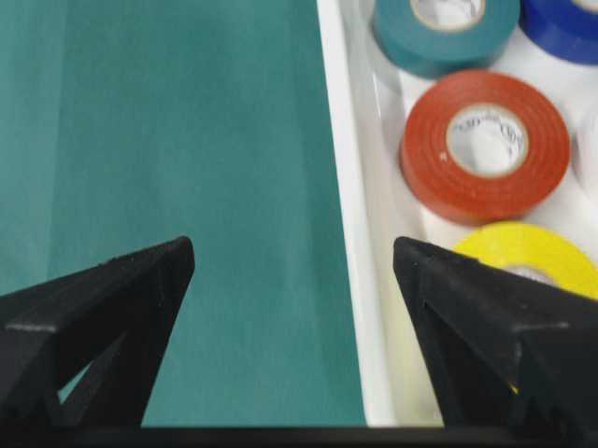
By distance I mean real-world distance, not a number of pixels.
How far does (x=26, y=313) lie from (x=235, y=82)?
235 millimetres

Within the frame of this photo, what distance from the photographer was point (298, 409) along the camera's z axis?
0.257 meters

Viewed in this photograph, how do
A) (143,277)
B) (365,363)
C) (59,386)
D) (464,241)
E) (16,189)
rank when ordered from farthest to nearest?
(16,189)
(464,241)
(365,363)
(143,277)
(59,386)

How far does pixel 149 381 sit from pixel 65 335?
1.62 inches

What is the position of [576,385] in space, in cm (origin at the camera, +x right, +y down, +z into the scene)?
(3.6, 2.0, 7.8)

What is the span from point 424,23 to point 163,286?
212mm

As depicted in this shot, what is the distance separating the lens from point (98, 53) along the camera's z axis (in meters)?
0.319

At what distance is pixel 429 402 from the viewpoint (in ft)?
0.833

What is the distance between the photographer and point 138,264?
125 millimetres

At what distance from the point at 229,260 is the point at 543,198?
14.0 centimetres

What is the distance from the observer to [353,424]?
0.255 m

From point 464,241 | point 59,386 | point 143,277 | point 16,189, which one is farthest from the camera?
point 16,189

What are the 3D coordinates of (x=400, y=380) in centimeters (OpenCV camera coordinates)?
(4.4, 6.2, 25.6)

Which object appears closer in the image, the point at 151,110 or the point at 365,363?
the point at 365,363

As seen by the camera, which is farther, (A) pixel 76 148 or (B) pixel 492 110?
(A) pixel 76 148

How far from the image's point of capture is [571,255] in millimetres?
250

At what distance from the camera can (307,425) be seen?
0.838ft

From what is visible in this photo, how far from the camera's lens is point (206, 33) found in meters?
0.322

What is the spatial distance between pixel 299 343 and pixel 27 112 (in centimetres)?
18.1

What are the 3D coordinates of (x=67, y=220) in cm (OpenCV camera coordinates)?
(-10.8, -0.6, 28.9)

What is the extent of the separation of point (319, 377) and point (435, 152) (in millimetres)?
111

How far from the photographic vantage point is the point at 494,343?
0.306 ft

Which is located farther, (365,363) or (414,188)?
(414,188)
